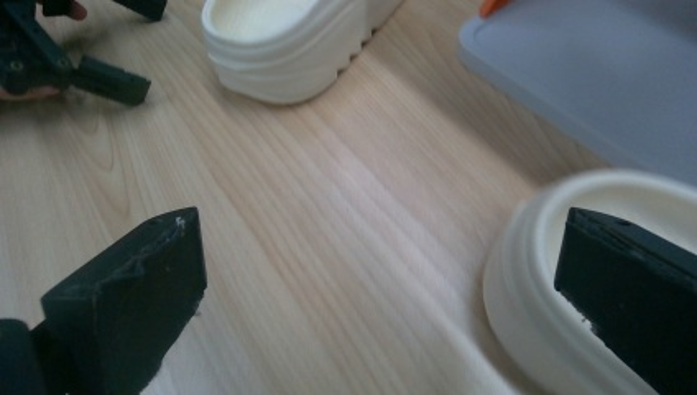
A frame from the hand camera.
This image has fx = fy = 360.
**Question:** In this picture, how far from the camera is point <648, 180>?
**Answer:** 166 mm.

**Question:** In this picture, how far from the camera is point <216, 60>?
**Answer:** 237 mm.

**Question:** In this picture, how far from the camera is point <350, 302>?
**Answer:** 177 mm.

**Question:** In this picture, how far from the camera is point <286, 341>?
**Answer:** 172 mm.

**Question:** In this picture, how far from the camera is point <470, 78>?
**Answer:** 234 mm.

